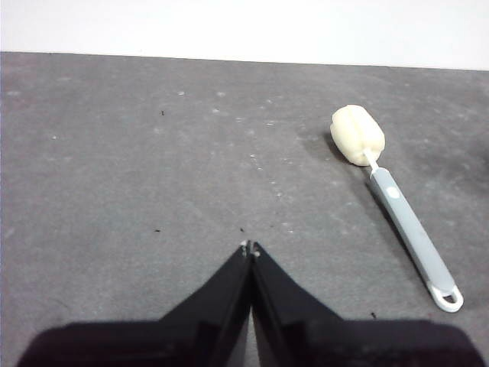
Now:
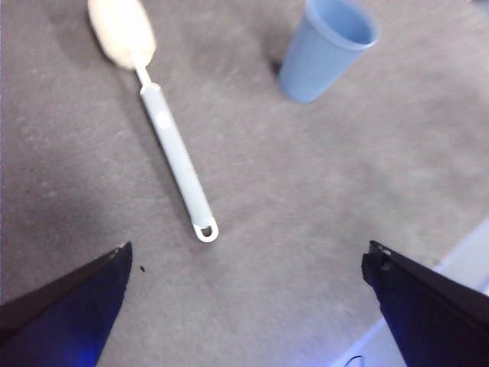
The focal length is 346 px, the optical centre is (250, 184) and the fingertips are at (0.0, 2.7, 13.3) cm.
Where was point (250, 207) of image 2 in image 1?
out of view
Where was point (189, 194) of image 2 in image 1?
[424, 255]
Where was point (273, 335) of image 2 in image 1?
out of view
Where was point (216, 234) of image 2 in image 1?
[461, 303]
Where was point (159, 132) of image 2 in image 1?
[388, 201]
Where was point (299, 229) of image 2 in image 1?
out of view
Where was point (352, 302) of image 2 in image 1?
out of view
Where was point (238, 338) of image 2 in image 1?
out of view
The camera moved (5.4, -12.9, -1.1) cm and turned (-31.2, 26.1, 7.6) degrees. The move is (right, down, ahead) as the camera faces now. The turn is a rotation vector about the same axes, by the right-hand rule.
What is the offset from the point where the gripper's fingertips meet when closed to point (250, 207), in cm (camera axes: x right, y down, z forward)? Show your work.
Same point in image 1: out of view, so can't triangulate
Depth by eye ≈ 34.7 cm
Right of the camera = (x − centre x) × depth / focal length = (250 − 250) × 34.7 / 346 = 0.0 cm
Down from the camera = (y − centre y) × depth / focal length = (207 − 184) × 34.7 / 346 = 2.3 cm
From the fingertips = (right, down, depth) − fingertips = (0.0, 2.3, 34.7) − (0.0, 2.7, 13.3) = (0.0, -0.4, 21.4) cm
Would closing now pinch that exact spot? no
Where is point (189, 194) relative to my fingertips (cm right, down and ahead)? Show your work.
Same point in image 1: (424, 255)
Lens distortion: small
Without the rotation = (424, 255) rotated by (31.2, -26.1, -7.6) degrees = (249, 48)
Parallax in y = 48 − 194 = -146 px
Pixels from centre = 48 − 184 = -136 px
Depth = (focal length × move down − pixels from centre × move ahead) / parallax = (346 × (-12.9) − (-136) × (-1.1)) / (-146) = (-4463.4 − 149.6) / (-146) = -4613 / (-146) = 31.6 cm
Right of the camera = (x − centre x) × depth / focal length = (189 − 250) × 31.6 / 346 = -5.6 cm
Down from the camera = (y − centre y) × depth / focal length = (194 − 184) × 31.6 / 346 = 0.9 cm
From the fingertips = (right, down, depth) − fingertips = (-5.6, 0.9, 31.6) − (0.0, 2.7, 13.3) = (-5.6, -1.8, 18.3) cm
Would closing now pinch that exact spot? no
